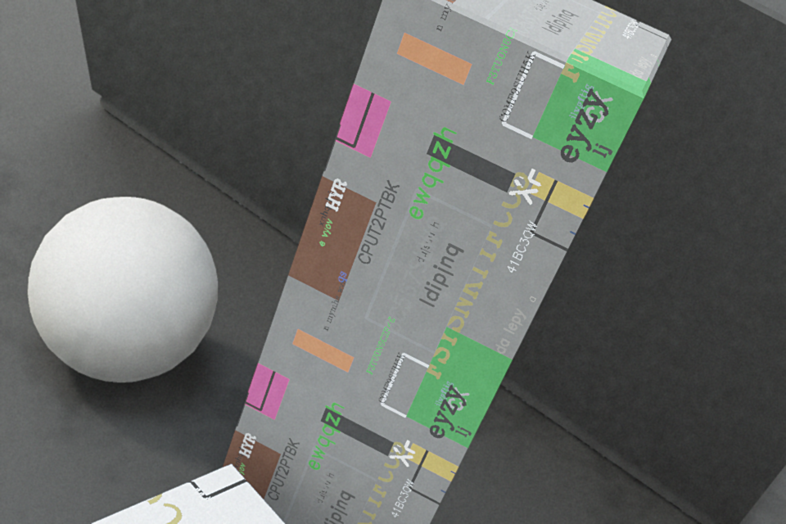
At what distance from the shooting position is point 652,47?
20.6 cm

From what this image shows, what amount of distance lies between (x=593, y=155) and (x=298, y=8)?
18.5 cm

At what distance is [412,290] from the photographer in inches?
8.56

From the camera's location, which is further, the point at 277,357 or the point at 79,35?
the point at 79,35

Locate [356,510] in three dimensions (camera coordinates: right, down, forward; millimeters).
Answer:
(-8, 54, 247)

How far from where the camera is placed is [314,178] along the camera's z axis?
1.353ft

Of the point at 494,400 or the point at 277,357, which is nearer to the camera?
the point at 277,357

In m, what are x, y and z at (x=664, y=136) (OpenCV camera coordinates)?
(0.070, -0.032, 0.291)

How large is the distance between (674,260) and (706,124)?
0.167ft

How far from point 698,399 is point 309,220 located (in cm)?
17.9

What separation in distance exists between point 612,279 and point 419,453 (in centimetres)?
12.7

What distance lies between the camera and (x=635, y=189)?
1.017ft

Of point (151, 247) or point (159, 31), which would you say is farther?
point (159, 31)

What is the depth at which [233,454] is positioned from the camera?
0.828 ft

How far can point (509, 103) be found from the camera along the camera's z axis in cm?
19.4

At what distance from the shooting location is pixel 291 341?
0.233 m

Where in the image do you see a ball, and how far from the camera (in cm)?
[123,289], 32.0 cm

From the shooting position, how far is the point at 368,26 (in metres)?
0.340
